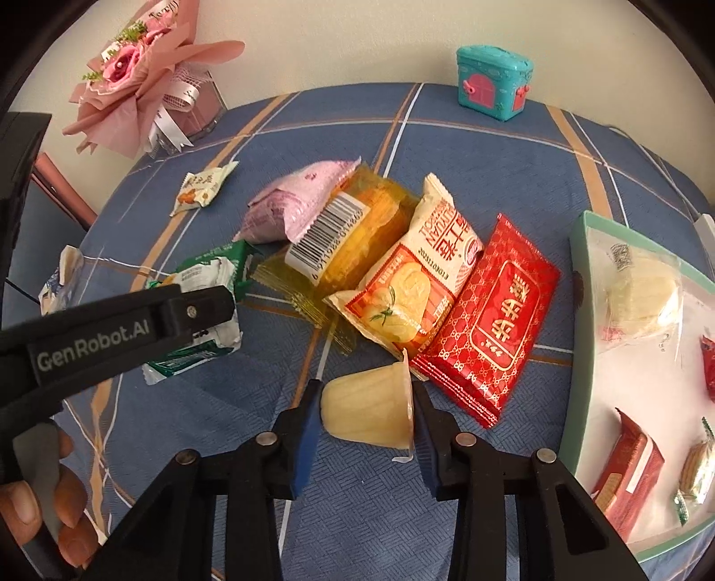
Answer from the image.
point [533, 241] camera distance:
17 centimeters.
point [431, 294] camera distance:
13 centimeters.
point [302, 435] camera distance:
8 centimeters.
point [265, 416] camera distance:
15 centimeters.
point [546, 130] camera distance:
21 centimeters.
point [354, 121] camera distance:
26 centimeters.
